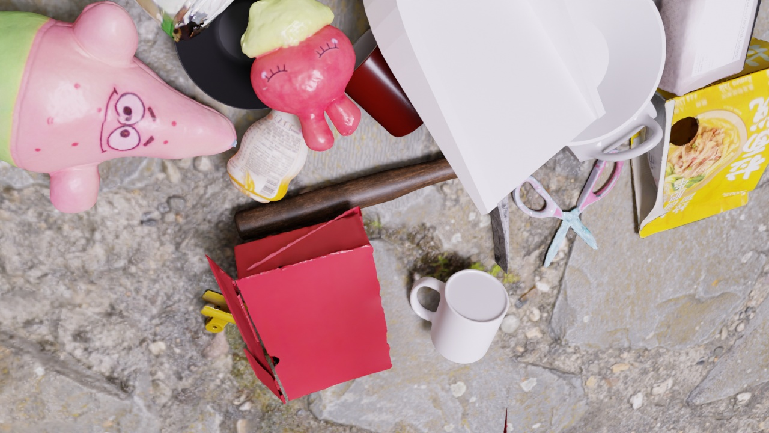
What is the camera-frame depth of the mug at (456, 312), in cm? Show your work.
Edges: (410, 304), (509, 304)
True size across the line of sight ≈ 11.7 cm
Apparent size = 509 - 410 = 99 px
Focal length ≈ 550 px
Distance = focal length × true size / apparent size = 550 × 11.7 / 99 = 65.0 cm
